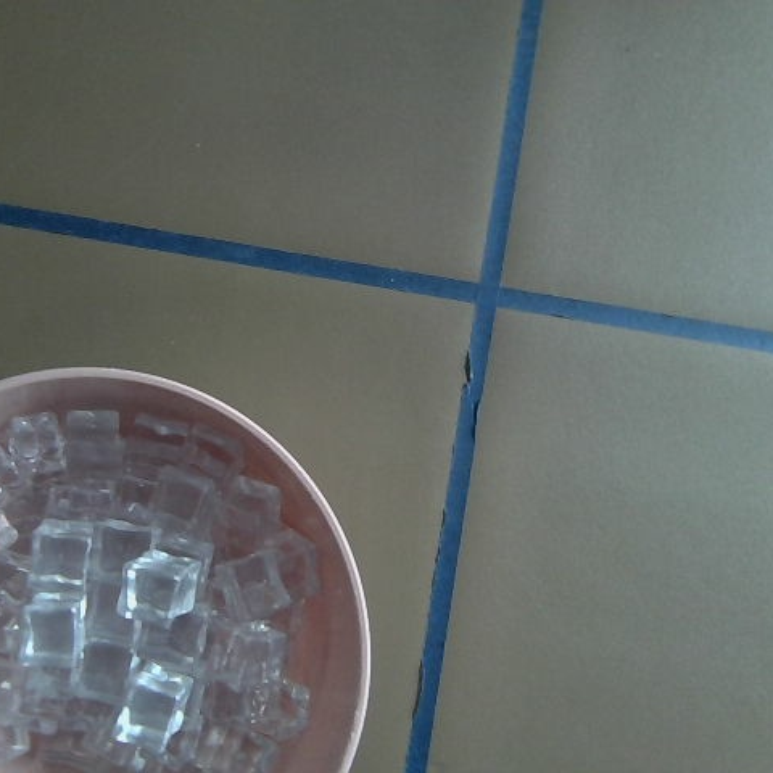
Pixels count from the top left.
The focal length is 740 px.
Input: width of the ice at (160, 580)? Use m.
Output: 0.030 m.
Input: At what distance from the camera does the ice at (160, 580) appear? Use m.
Output: 0.306 m.
